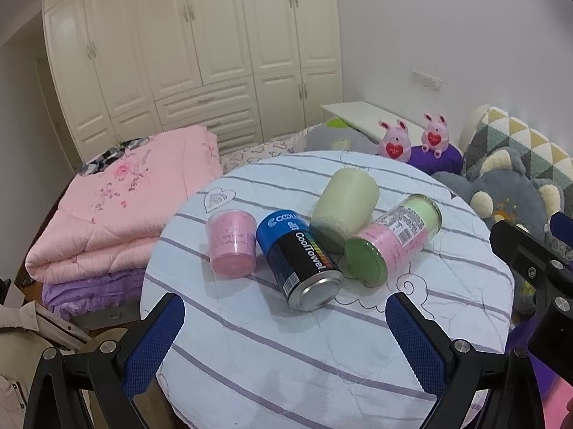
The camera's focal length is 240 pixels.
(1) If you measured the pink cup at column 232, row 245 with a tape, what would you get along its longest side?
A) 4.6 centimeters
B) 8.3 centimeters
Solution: B) 8.3 centimeters
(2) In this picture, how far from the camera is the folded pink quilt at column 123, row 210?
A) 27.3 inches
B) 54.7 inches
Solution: A) 27.3 inches
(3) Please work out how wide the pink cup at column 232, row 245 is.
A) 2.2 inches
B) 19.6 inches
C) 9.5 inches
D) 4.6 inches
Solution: A) 2.2 inches
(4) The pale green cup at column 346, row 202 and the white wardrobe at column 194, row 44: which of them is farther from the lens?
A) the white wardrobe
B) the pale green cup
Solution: A) the white wardrobe
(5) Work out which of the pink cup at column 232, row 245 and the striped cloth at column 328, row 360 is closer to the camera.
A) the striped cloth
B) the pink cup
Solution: A) the striped cloth
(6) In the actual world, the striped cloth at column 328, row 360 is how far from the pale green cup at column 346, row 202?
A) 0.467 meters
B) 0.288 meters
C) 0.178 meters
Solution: C) 0.178 meters
